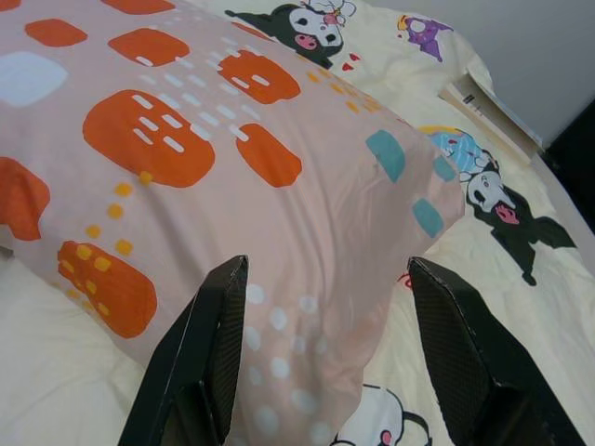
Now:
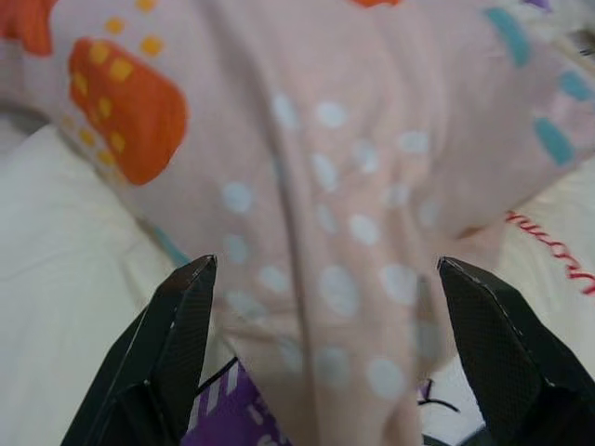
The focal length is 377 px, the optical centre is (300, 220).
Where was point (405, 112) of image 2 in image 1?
[303, 279]
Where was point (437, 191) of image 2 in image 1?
[327, 326]
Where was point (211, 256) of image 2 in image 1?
on the gripper
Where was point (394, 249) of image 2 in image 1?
[299, 381]
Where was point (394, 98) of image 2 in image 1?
[296, 271]
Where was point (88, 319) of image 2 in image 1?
[93, 430]
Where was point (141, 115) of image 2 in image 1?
[121, 296]
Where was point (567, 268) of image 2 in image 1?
hidden
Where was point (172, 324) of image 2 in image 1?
on the gripper
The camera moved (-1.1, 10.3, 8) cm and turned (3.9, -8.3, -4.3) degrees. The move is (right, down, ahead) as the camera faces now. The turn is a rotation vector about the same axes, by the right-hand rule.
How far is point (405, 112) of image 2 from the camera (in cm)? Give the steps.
In image 1: (303, 279)
Lens distortion: small
Corrected for the turn = (303, 279) rotated by (-3.9, 8.3, 4.3) degrees = (353, 309)
Disparity in y = 309 - 112 = 197 px
Pixels from centre = 309 - 220 = 89 px
Depth = (focal length × move down - pixels from centre × move ahead) / disparity = (377 × 10.3 - 89 × 8) / 197 = (3883.1 - 712) / 197 = 3171.1 / 197 = 16.1 cm
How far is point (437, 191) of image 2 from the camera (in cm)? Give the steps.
In image 1: (327, 326)
Lens distortion: small
Corrected for the turn = (327, 326) rotated by (-3.9, 8.3, 4.3) degrees = (375, 361)
Disparity in y = 361 - 191 = 170 px
Pixels from centre = 361 - 220 = 141 px
Depth = (focal length × move down - pixels from centre × move ahead) / disparity = (377 × 10.3 - 141 × 8) / 170 = (3883.1 - 1128) / 170 = 2755.1 / 170 = 16.2 cm
